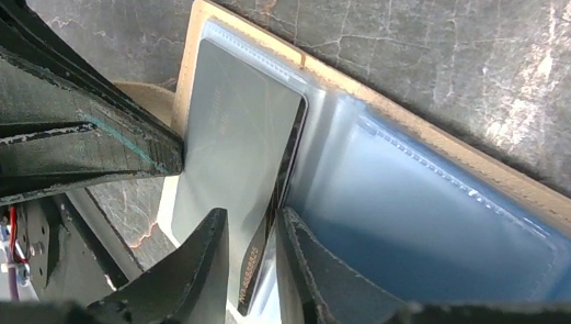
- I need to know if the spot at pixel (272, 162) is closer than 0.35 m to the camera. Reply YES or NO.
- YES
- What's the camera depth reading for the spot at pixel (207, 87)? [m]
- I'd say 0.171 m.
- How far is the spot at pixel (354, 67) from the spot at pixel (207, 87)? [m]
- Just about 0.063 m.
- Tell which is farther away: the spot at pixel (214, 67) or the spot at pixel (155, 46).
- It's the spot at pixel (155, 46).
